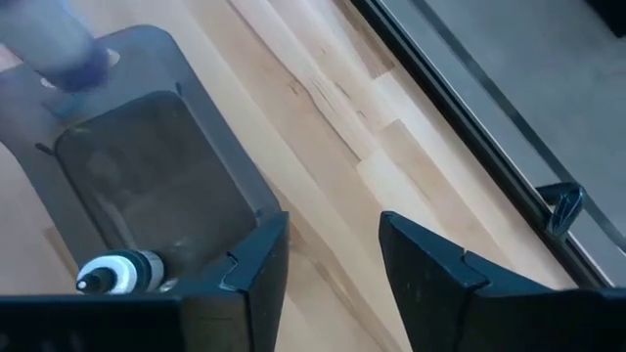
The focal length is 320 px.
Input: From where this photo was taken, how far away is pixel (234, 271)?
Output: About 2.6 inches.
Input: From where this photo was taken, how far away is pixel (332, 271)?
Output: About 12.2 inches.
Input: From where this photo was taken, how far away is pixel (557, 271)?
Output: About 14.7 inches.
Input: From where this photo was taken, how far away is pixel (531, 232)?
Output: About 14.9 inches.
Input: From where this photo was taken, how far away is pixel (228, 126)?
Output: About 12.6 inches.
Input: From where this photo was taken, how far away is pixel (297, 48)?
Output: About 14.3 inches.
